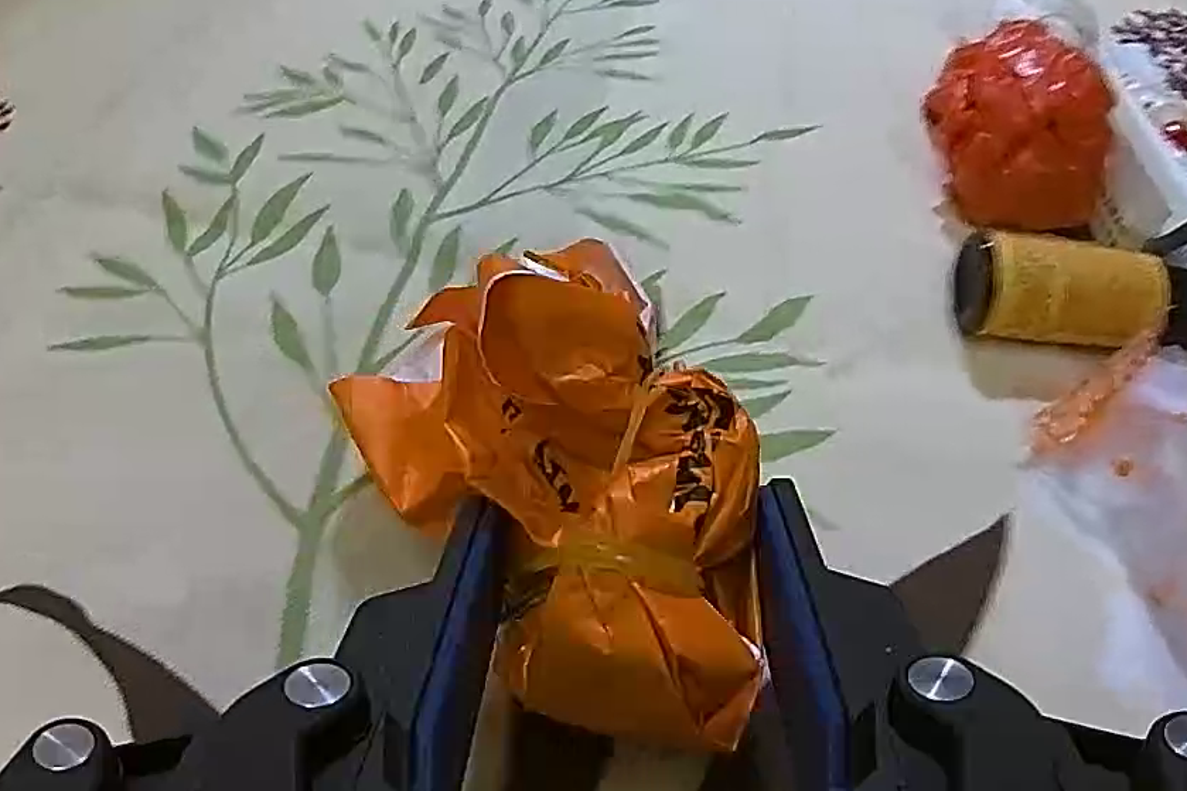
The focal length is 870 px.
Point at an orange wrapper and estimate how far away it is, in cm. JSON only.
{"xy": [531, 398], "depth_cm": 11.5}
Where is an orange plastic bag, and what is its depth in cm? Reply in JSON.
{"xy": [1019, 104], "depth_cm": 20.6}
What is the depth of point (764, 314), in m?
0.198
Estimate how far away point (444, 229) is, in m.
0.213
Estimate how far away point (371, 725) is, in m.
0.074
